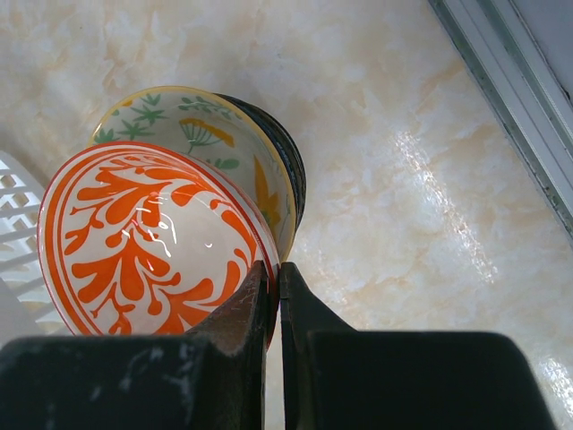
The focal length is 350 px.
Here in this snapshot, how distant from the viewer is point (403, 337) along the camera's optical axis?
1.36 inches

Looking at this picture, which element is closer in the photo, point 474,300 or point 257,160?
point 257,160

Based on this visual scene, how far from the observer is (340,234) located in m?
0.292

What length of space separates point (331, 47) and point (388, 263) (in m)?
0.176

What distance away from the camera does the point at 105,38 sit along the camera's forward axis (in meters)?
0.296

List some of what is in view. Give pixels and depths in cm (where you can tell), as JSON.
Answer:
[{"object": "yellow-and-green bowl", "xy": [205, 134], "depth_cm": 16.7}, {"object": "dark bowl", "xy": [289, 166]}]

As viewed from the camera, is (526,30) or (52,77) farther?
(52,77)

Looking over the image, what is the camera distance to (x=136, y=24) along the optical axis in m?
0.288

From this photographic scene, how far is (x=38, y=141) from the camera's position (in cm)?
32.8

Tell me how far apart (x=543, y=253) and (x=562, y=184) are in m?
0.053

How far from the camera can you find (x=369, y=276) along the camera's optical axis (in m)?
0.295

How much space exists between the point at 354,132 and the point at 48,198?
206 millimetres

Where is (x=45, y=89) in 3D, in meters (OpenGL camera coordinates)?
(-0.220, 0.117, -0.316)

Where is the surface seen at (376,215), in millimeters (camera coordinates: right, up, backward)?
(73, 2, -284)

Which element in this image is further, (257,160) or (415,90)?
(415,90)

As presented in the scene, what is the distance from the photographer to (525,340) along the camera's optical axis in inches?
11.11

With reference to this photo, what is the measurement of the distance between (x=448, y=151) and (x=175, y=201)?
20.2 cm

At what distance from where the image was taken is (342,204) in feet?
0.941
